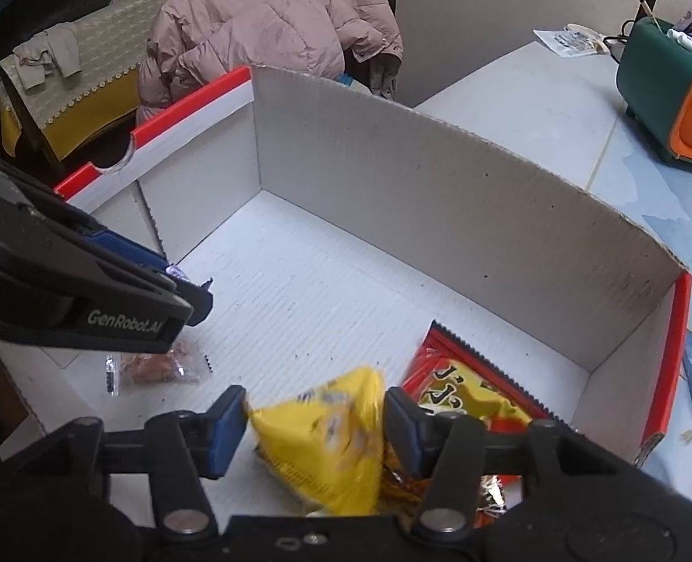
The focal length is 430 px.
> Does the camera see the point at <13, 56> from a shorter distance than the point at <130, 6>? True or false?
true
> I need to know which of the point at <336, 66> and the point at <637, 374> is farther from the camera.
the point at <336, 66>
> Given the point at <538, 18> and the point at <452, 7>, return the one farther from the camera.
the point at <452, 7>
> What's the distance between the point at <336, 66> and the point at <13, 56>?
44.2 inches
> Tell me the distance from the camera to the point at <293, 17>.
28.7 inches
